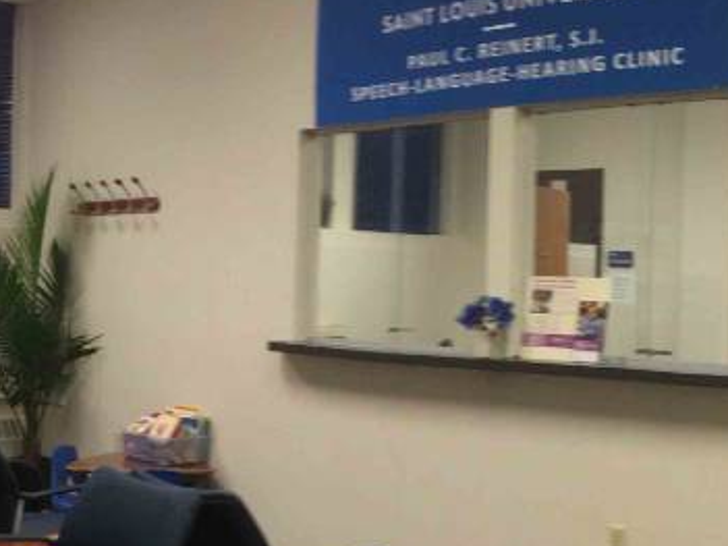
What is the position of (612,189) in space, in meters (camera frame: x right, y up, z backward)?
(1.30, 0.42, -6.85)

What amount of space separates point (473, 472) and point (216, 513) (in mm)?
2092

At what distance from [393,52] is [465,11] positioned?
1.35 ft

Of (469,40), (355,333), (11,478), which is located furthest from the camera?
(355,333)

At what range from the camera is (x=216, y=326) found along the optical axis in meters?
6.37

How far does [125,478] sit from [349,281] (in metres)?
2.94

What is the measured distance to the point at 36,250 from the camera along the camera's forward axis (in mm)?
7563

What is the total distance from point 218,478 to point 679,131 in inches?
115

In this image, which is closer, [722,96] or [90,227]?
[722,96]

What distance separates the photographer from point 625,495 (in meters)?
4.58

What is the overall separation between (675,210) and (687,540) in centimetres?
272

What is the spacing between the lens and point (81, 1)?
298 inches

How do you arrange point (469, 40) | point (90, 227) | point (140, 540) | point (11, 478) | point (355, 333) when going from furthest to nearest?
point (90, 227), point (355, 333), point (469, 40), point (11, 478), point (140, 540)

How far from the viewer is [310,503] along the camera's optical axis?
19.0 ft

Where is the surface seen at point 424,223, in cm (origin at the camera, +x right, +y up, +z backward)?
(31, 25, -670)

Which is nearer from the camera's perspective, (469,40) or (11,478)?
(11,478)

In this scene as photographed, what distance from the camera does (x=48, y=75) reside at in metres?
7.89

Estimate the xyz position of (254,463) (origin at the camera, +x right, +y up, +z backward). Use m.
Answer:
(-0.52, -0.90, -6.09)

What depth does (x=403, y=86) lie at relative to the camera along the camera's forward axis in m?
5.42

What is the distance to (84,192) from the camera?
750 centimetres

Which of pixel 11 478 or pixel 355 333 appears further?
pixel 355 333

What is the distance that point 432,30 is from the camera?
530 cm

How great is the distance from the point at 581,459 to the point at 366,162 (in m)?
2.17
